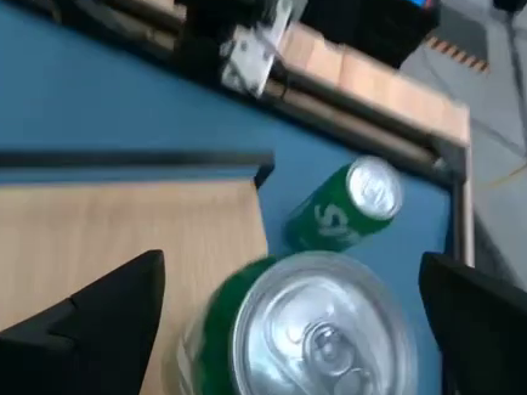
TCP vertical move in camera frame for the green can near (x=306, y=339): down
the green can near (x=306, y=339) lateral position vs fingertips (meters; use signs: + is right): 0.002
